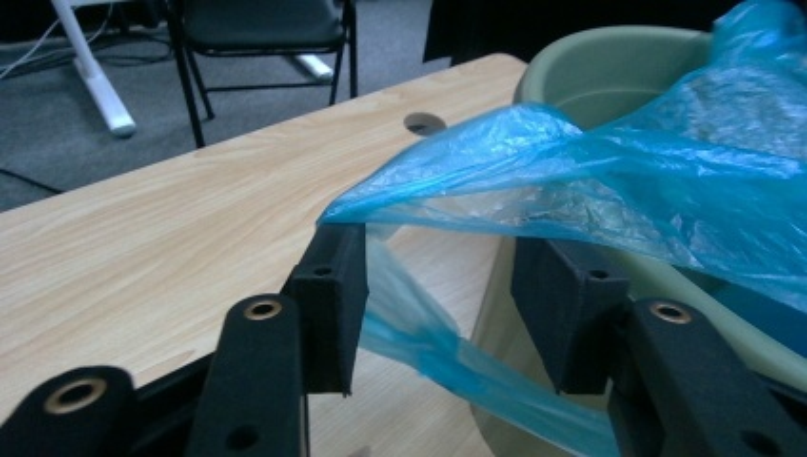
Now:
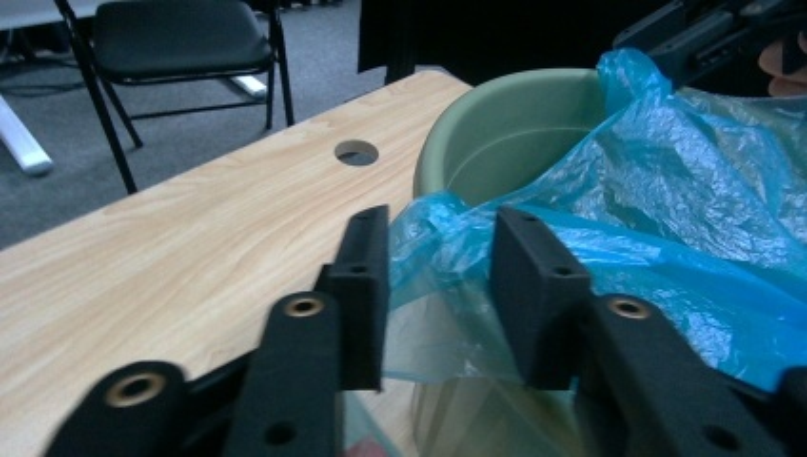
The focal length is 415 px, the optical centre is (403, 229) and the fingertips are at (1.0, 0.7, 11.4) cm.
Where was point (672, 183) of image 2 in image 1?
[770, 126]
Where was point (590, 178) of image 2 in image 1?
[684, 119]
